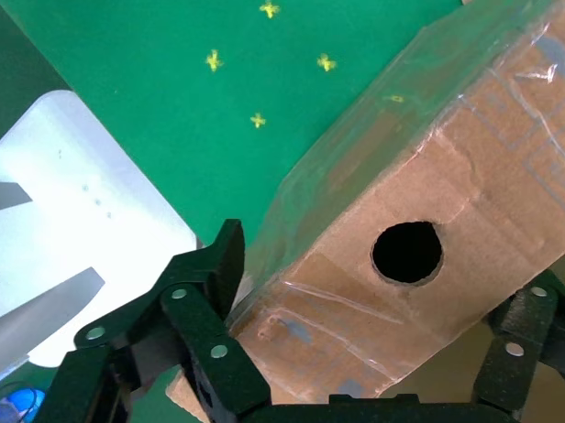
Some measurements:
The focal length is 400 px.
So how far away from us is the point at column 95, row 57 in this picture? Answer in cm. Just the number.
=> 38.8
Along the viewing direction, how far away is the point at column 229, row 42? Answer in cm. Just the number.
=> 34.5
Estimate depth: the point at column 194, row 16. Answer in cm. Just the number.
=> 34.7
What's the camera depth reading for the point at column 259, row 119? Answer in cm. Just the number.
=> 35.8
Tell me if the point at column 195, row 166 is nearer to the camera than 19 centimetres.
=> no
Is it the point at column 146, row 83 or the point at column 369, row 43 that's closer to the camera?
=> point at column 369, row 43
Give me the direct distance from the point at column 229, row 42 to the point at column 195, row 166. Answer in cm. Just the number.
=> 11.7
